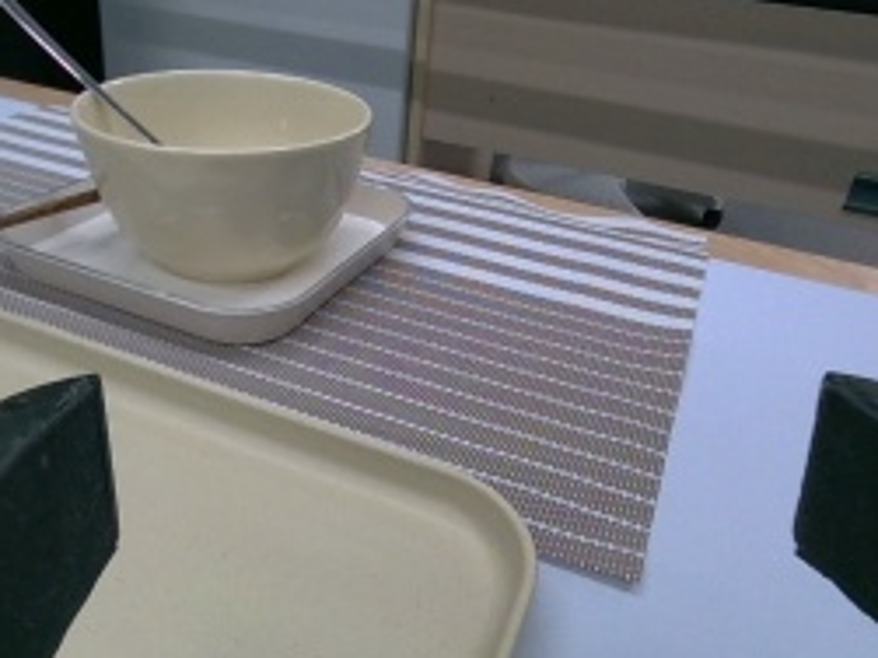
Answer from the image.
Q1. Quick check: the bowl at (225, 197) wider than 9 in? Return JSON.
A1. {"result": false}

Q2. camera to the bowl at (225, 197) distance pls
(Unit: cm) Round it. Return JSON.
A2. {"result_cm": 28}

